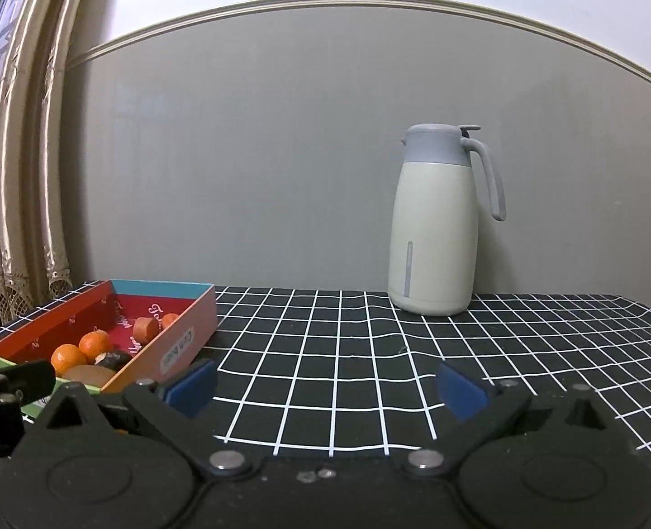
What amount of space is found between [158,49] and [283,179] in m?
0.406

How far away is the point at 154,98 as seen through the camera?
547mm

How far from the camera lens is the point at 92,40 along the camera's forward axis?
1.756ft

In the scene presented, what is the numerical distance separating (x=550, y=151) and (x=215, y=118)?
0.616 m

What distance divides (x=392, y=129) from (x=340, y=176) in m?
0.121

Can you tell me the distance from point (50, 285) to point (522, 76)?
3.456 ft

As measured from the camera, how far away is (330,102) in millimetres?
524

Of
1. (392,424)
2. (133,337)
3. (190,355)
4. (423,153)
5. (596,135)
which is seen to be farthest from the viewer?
(596,135)

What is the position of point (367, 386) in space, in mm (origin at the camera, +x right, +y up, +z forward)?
(38, -109, 286)

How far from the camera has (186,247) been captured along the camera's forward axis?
23.73 inches

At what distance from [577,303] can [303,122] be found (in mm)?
581

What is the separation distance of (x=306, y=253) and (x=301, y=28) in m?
0.417

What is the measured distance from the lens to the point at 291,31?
19.65 inches

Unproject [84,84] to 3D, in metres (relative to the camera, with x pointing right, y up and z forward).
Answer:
(-0.559, 0.428, 0.548)

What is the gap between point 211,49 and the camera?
51.7 cm

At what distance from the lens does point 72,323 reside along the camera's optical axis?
0.310 meters

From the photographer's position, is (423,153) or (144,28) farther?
(144,28)

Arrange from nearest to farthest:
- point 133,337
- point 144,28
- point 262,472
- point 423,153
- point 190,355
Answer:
point 262,472 → point 190,355 → point 133,337 → point 423,153 → point 144,28

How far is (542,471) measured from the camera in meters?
0.043

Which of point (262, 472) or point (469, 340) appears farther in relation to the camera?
point (469, 340)

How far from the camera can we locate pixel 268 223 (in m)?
0.578

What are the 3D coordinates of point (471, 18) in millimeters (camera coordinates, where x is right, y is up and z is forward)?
(266, 460, 455)
